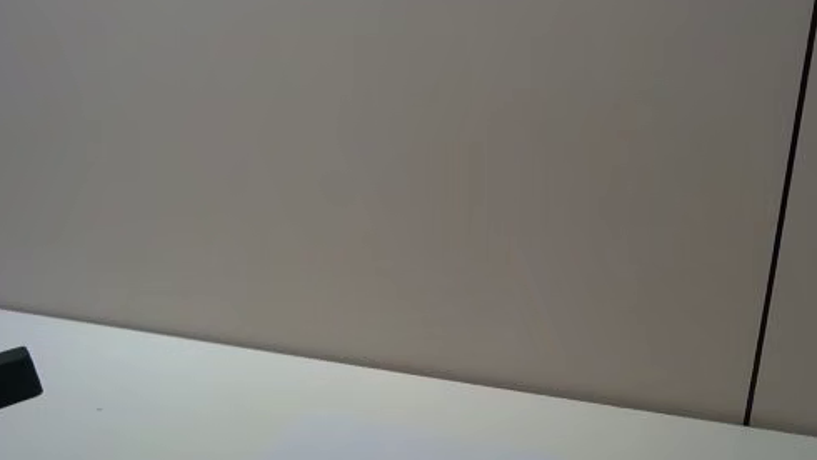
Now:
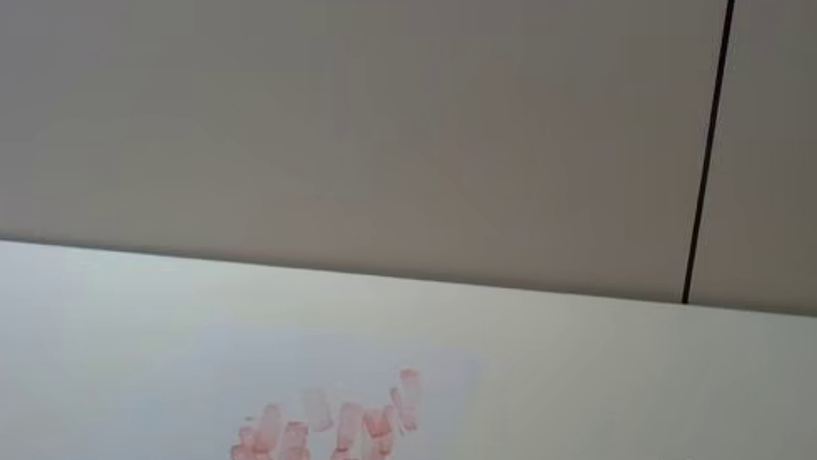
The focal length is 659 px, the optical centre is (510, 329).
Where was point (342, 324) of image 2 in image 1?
[431, 423]
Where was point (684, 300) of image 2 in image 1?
[746, 423]
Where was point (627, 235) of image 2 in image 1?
[693, 359]
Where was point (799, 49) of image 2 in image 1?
out of view
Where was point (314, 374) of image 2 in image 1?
out of view
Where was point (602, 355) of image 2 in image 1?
out of view
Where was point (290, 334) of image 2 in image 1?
[385, 428]
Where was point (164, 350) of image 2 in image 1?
[275, 435]
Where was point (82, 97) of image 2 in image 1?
[231, 217]
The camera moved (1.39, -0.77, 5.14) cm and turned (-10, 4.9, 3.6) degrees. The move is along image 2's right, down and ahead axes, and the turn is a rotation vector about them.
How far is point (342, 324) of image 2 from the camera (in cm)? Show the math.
In image 1: (431, 423)
Lens distortion: small
With the camera's turn undone = (431, 423) rotated by (10, -4.9, -3.6) degrees = (377, 314)
Disparity in x = 377 - 342 = 35 px
Pixels from centre = 377 - 510 = -133 px
Depth = (focal length * move right - pixels from centre * move ahead) / disparity = (659 * 1.39 - (-133) * 5.14) / 35 = (916.01 - (-683.62)) / 35 = 1599.63 / 35 = 45.7 cm
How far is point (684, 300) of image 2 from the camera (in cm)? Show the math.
In image 1: (746, 423)
Lens distortion: small
With the camera's turn undone = (746, 423) rotated by (10, -4.9, -3.6) degrees = (684, 294)
Disparity in y = 294 - 300 = -6 px, too small to triangulate
Depth by eye: about 49.1 cm
